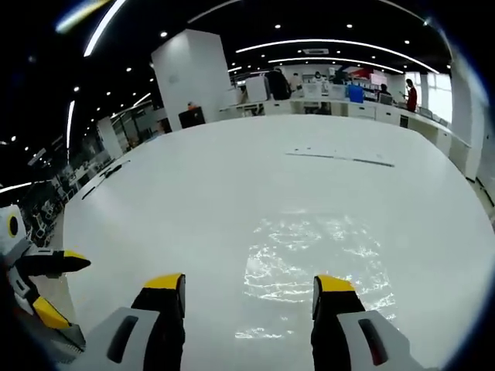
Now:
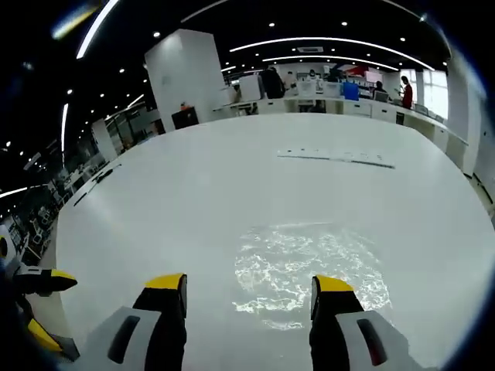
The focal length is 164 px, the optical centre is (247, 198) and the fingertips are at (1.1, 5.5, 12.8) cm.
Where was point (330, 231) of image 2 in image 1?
[336, 225]
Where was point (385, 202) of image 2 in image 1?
[386, 199]
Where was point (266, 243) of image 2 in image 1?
[276, 237]
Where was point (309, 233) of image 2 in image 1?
[317, 227]
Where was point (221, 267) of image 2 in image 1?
[229, 263]
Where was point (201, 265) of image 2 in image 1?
[209, 261]
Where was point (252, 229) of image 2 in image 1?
[261, 223]
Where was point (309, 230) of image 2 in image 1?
[317, 225]
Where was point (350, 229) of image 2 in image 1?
[355, 223]
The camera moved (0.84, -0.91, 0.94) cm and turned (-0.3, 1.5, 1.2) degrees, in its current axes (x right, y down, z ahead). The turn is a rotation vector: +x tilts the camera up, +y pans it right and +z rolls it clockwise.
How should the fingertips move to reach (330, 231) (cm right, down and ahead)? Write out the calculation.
Same point in image 1: (336, 225)
Lens distortion: too large to triangulate
Depth by eye ≈ 18.9 cm
Right of the camera ≈ 10.6 cm
Down from the camera ≈ 4.2 cm
From the fingertips = (right, down, depth) − fingertips = (10.6, 4.2, 18.9) − (1.1, 5.5, 12.8) = (9.5, -1.3, 6.1) cm
Between the fingers? no
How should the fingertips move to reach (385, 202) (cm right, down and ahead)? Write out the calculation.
Same point in image 1: (386, 199)
Lens distortion: too large to triangulate
Depth by eye ≈ 19.8 cm
Right of the camera ≈ 22.5 cm
Down from the camera ≈ 0.7 cm
From the fingertips = (right, down, depth) − fingertips = (22.5, 0.7, 19.8) − (1.1, 5.5, 12.8) = (21.4, -4.8, 7.0) cm
Between the fingers? no
